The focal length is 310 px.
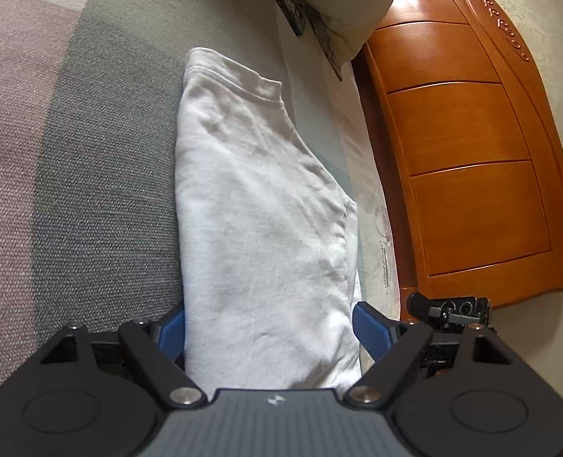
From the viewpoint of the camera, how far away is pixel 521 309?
0.626m

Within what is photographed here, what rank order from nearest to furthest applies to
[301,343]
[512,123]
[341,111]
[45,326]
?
1. [45,326]
2. [301,343]
3. [341,111]
4. [512,123]

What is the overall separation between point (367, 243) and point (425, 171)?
1.246ft

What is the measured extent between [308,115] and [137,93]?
261 millimetres

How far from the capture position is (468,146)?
0.688 meters

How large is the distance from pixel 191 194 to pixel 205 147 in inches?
1.23

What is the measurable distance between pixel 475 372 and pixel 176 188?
141 millimetres

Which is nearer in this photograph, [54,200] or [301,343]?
[54,200]

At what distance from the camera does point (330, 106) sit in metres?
0.475

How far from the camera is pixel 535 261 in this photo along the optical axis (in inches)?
23.45

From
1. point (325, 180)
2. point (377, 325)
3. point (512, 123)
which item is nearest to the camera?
point (377, 325)

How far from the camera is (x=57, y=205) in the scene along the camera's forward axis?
0.304 feet

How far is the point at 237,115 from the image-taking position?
0.603 feet

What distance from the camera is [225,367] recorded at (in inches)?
5.34

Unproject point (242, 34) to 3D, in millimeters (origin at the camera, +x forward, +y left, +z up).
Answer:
(248, 36, 187)

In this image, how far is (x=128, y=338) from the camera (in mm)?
80

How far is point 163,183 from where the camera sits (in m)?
0.144

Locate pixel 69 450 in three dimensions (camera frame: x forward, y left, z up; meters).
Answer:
(0.035, 0.040, -0.042)

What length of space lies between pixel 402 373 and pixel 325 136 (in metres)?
0.375

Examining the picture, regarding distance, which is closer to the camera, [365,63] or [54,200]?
[54,200]

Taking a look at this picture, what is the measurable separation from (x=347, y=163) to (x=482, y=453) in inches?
18.35

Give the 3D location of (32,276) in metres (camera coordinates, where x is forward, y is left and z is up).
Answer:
(0.079, 0.087, -0.016)
